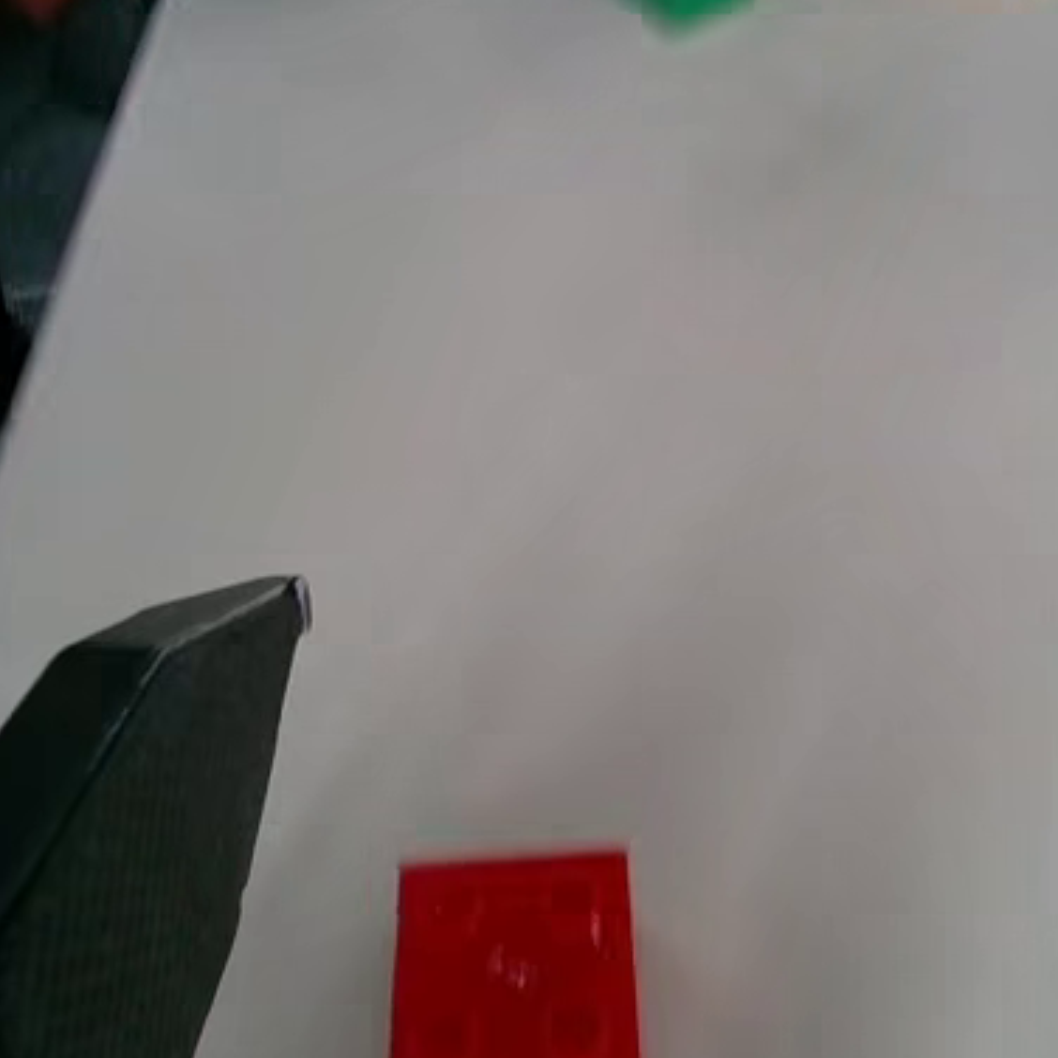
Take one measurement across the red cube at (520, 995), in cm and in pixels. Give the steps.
Actual size ≈ 3.0 cm
Opposite edges: (391, 1004), (638, 988)
Apparent size = √((638 - 391)² + (1004 - 988)²) = 248 px
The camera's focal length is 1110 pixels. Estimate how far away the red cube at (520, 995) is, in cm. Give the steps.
Distance from the camera = focal length · actual size / apparent size = 1110 · 3.0 / 248 = 13.4 cm
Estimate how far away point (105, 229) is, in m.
0.286
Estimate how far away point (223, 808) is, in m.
0.083
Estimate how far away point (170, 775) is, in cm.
7.3
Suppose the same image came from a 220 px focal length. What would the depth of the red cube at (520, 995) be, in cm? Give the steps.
Distance from the camera = focal length · actual size / apparent size = 220 · 3.0 / 248 = 2.7 cm
